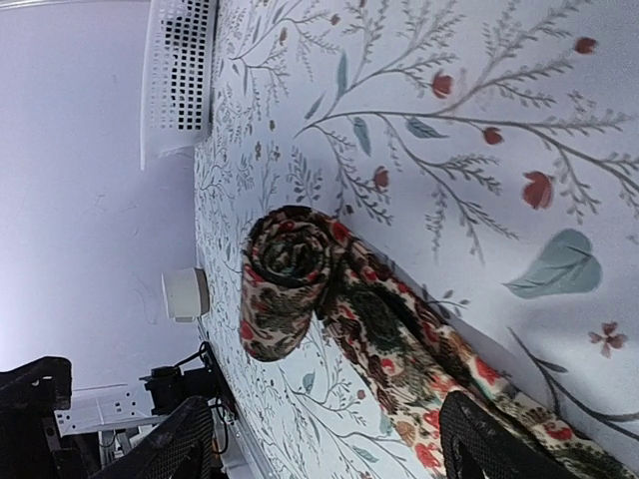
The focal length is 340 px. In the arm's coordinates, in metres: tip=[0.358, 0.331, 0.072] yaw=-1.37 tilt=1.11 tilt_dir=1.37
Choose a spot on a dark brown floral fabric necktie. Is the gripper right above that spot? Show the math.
Dark brown floral fabric necktie: at (307, 266)
Going straight down, the gripper lands at: (432, 371)
Offset right in the image ≈ -0.075 m
Offset up in the image ≈ 0.031 m
Image right, in the arm's axes = (cos(yaw), sin(yaw)) = (cos(-1.37), sin(-1.37)) = (0.199, -0.980)
Image up, in the arm's axes = (-sin(yaw), cos(yaw)) = (0.980, 0.199)
Move = offset right × image right + offset up × image up = -0.075 × (0.199, -0.980) + 0.031 × (0.980, 0.199) = (0.015, 0.080) m
Goal = tip + move = (0.358, 0.331) + (0.015, 0.080) = (0.373, 0.411) m
Length of the move = √(0.015² + 0.080²) = 0.081 m
Lined up (within 0.02 m)? 0.081 ≥ 0.02, so no
